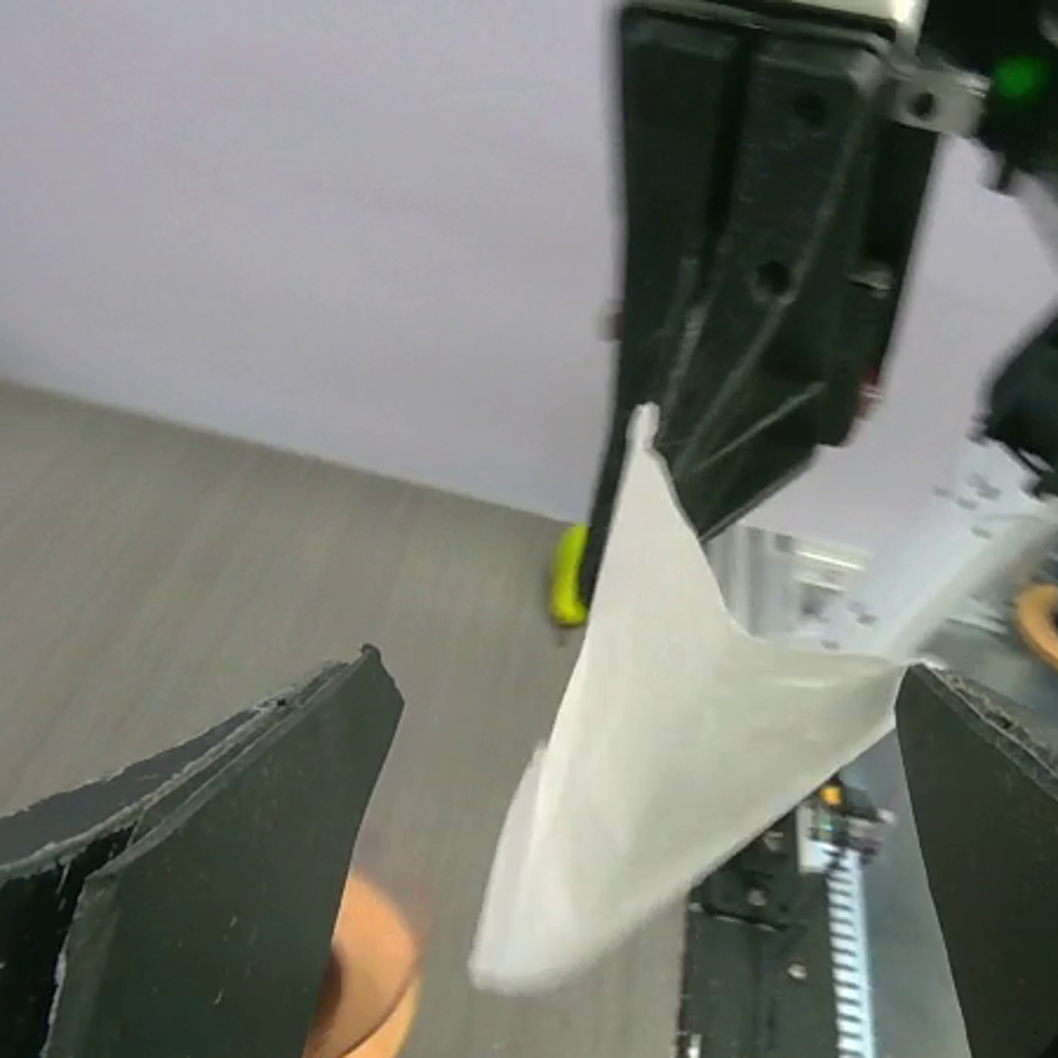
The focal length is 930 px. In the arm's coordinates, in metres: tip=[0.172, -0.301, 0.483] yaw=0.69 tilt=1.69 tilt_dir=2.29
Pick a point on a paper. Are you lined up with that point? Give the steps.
Paper: at (694, 730)
Where the gripper would land if lowered straight down: (595, 820)
Gap right in the image ≈ 0.016 m
Gap up in the image ≈ 0.014 m
Image right, in the arm's axes = (cos(yaw), sin(yaw)) = (cos(0.69), sin(0.69)) = (0.771, 0.637)
Image up, in the arm's axes = (-sin(yaw), cos(yaw)) = (-0.637, 0.771)
Move = gap right · image right + gap up · image up = 0.016 · (0.771, 0.637) + 0.014 · (-0.637, 0.771) = (0.003, 0.021) m
Goal = tip + move = (0.172, -0.301) + (0.003, 0.021) = (0.175, -0.280) m
Distance to move = √(0.003² + 0.021²) = 0.021 m
Lined up (within 0.02 m)? 0.021 ≥ 0.02, so no
